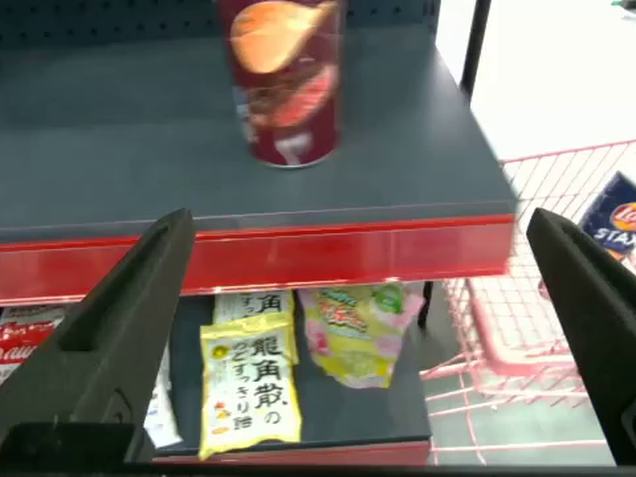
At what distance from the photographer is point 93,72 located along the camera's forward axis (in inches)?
16.08

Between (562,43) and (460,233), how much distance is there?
111.55 inches

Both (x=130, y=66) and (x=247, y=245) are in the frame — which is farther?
(x=130, y=66)

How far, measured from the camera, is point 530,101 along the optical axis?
82.45 inches

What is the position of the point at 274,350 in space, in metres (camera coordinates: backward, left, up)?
(-0.616, 0.060, -0.159)

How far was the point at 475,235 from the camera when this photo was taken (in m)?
0.244

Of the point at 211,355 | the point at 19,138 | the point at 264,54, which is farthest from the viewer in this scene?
the point at 211,355

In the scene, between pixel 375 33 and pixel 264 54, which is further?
pixel 375 33

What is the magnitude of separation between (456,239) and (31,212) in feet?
0.830

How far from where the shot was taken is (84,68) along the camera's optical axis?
1.367 ft

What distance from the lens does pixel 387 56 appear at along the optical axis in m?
0.396

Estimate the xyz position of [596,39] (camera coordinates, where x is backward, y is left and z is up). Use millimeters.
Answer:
(-2467, -1626, 1163)

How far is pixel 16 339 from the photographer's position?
635 mm

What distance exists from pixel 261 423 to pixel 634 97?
7.879ft

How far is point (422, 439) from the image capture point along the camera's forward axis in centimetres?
55.4

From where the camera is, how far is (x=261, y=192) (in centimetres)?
26.4

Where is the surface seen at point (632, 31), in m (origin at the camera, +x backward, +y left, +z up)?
(-2.513, -1.873, 1.235)

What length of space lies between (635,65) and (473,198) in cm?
272.5

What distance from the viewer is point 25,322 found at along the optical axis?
65.8 cm

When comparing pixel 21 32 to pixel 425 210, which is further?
pixel 21 32

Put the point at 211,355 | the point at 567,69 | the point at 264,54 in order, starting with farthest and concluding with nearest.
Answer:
the point at 567,69 → the point at 211,355 → the point at 264,54

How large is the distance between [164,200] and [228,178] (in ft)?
0.136

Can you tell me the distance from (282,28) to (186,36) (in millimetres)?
289
